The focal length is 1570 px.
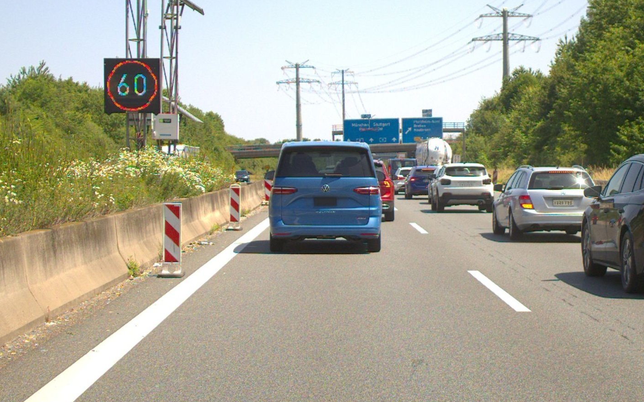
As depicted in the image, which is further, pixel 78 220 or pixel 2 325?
pixel 78 220

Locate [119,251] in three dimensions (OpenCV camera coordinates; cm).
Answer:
(-251, 62, 1958)

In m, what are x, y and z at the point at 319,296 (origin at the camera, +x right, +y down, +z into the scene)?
(-0.03, 1.07, 17.80)

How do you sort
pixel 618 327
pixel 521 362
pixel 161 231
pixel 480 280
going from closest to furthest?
pixel 521 362 → pixel 618 327 → pixel 480 280 → pixel 161 231

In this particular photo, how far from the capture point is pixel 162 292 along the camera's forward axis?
18262 mm

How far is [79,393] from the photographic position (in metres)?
10.3

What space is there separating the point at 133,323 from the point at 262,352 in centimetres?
258

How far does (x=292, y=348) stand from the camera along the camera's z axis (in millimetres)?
12925

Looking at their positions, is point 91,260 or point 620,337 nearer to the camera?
point 620,337

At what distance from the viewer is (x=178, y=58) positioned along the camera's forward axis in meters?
36.7

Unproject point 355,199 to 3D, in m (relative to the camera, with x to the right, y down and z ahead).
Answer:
(0.54, -0.03, 25.65)

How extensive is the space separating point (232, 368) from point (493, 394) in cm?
219

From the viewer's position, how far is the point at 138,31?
3165 centimetres

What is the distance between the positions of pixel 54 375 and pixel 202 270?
1039 cm

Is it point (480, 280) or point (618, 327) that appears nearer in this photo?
point (618, 327)

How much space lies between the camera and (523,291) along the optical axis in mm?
18585

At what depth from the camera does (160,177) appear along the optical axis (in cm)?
2955

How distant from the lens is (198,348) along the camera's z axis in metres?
12.8

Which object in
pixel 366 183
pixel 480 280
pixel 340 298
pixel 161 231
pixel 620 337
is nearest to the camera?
pixel 620 337

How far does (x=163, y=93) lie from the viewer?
31700mm

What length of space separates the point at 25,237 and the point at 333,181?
1141 cm

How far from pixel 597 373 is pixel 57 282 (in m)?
6.21

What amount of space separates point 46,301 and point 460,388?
5454 mm
